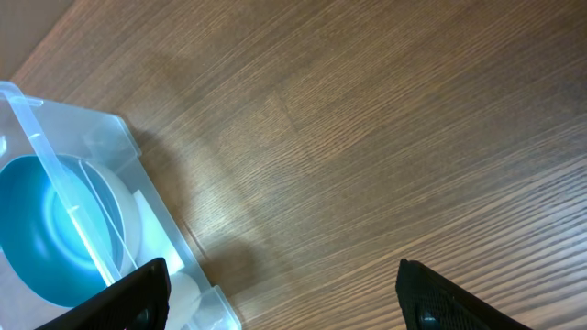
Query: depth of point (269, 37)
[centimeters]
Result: Point (269, 37) sits about 34.0 centimeters away.
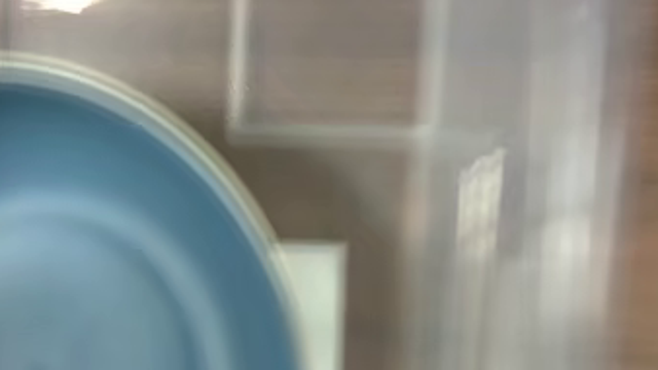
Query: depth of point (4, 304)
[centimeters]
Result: Point (4, 304) sits about 21.9 centimeters away.
